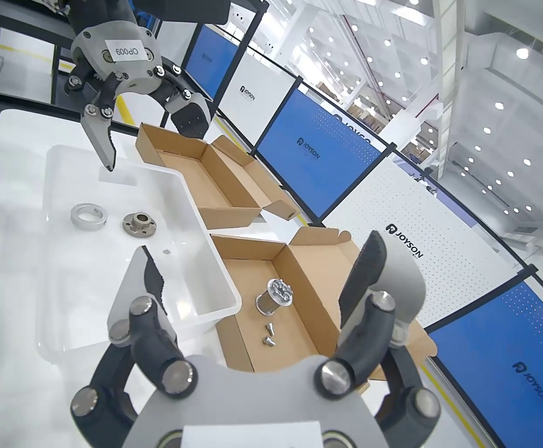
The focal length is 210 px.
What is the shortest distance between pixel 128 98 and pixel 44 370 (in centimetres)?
256.4

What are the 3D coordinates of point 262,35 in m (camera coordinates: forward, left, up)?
(4.838, 0.231, 4.588)

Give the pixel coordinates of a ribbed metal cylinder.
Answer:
[274,296]

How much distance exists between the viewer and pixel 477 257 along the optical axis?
1.50 m

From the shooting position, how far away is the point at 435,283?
167.3 cm

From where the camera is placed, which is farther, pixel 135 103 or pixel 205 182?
pixel 135 103

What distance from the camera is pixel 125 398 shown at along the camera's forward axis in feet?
0.21

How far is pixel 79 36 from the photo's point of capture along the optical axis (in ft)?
0.49

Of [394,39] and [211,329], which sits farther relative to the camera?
[394,39]

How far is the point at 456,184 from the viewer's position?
5.25 metres

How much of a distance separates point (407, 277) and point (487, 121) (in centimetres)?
621.6

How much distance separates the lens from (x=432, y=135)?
5133 millimetres

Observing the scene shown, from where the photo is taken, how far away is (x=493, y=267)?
1.44 meters

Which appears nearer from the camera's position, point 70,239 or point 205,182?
point 70,239

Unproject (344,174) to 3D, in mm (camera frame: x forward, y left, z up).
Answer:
(2467, -846, 569)

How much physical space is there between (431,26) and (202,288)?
486.1 cm

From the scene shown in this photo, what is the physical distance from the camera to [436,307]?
1662mm

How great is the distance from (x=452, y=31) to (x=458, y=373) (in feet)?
14.48
